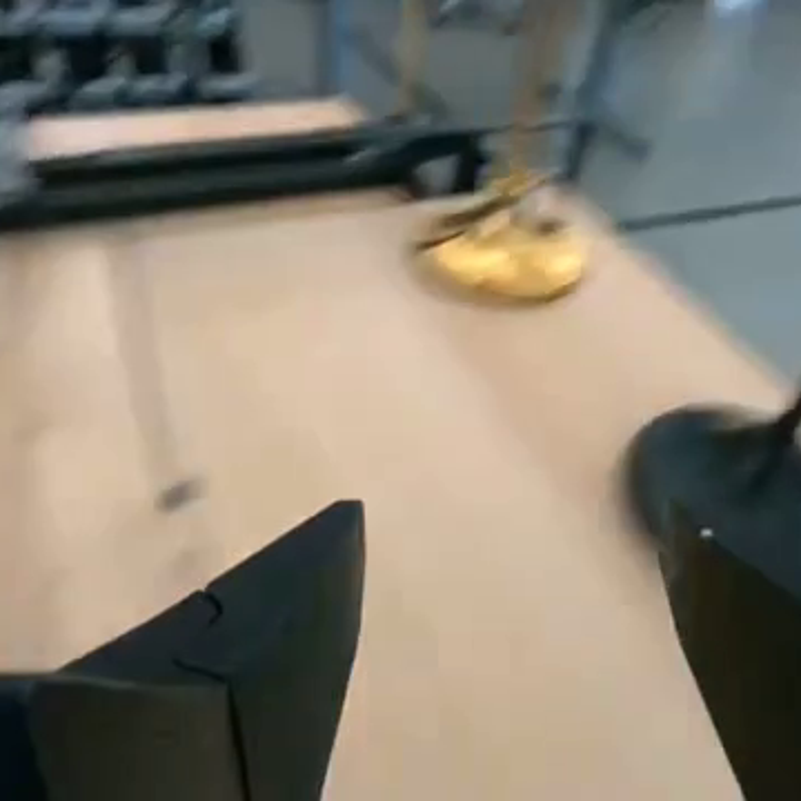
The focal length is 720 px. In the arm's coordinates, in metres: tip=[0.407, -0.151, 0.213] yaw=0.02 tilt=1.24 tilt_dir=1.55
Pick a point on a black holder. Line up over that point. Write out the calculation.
Black holder: pixel (722, 468)
Where the gripper would land: (462, 719)
Error right in the picture ~ 0.067 m
Error up in the picture ~ 0.063 m
Picture right, in the arm's axes = (cos(yaw), sin(yaw)) = (cos(0.02), sin(0.02)) = (1.000, 0.020)
Picture up, in the arm's axes = (-sin(yaw), cos(yaw)) = (-0.020, 1.000)
Move = error right * picture right + error up * picture up = 0.067 * (1.000, 0.020) + 0.063 * (-0.020, 1.000) = (0.066, 0.064) m
Goal = tip + move = (0.407, -0.151) + (0.066, 0.064) = (0.473, -0.087) m
Length of the move = sqrt(0.066**2 + 0.064**2) = 0.092 m
Lined up already (within 0.02 m)? 0.092 >= 0.02, so no
